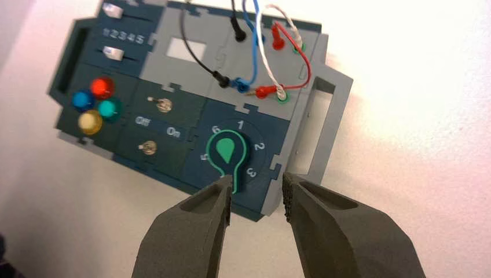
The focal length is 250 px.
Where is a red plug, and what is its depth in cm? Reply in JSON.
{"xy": [278, 43], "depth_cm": 26.1}
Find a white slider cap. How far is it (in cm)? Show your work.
Pixel: (113, 53)
Edge pixels: (103, 51), (122, 55)
Apparent span = sqrt((122 - 103)^2 + (55 - 51)^2) = 19 px
Actual span: about 2.4 cm
Distance = focal length * actual span / apparent span = 250 * 2.4 / 19 = 31.6 cm
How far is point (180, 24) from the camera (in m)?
0.30
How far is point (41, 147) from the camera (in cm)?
45.6
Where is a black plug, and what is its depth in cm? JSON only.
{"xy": [241, 36], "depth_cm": 27.4}
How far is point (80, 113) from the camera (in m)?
0.33
